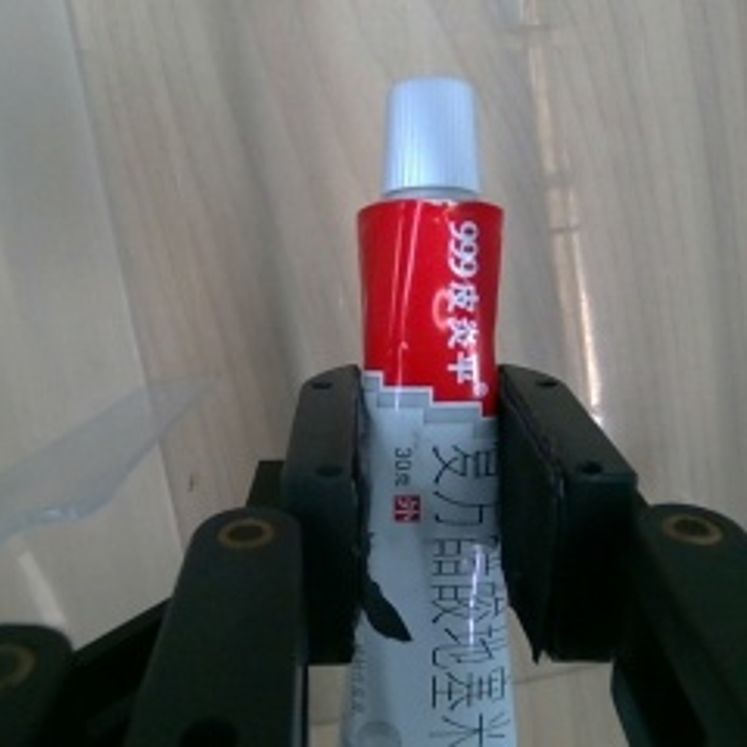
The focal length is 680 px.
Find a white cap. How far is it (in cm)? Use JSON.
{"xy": [431, 157], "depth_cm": 8.7}
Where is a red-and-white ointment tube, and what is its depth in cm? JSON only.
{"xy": [431, 667], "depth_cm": 8.4}
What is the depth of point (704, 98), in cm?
15.5
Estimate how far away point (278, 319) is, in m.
0.155
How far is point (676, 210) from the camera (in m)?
0.159
